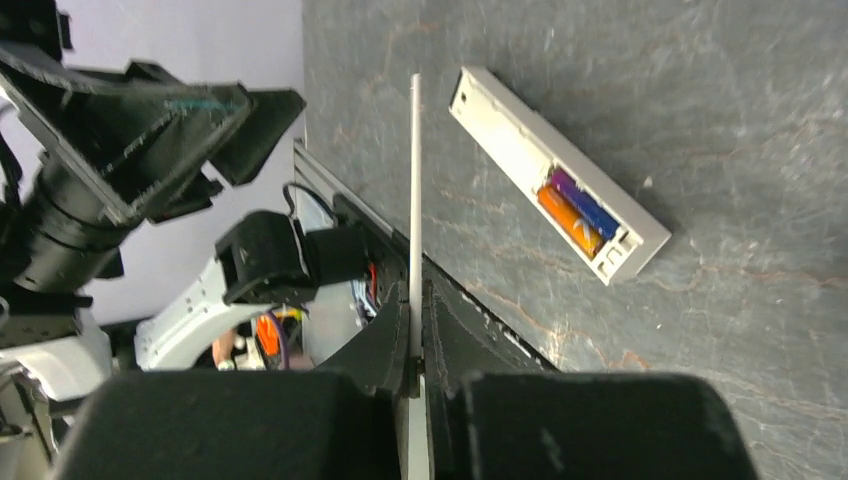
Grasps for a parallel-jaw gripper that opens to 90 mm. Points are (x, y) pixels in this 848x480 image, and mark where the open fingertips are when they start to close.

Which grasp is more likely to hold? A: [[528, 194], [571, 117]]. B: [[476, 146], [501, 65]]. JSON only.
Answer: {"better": "A", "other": "off_balance"}

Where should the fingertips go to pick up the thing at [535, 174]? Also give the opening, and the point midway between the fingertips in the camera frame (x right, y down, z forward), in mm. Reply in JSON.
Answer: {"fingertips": [[505, 180], [627, 149]], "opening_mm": 85, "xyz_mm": [72, -39, 231]}

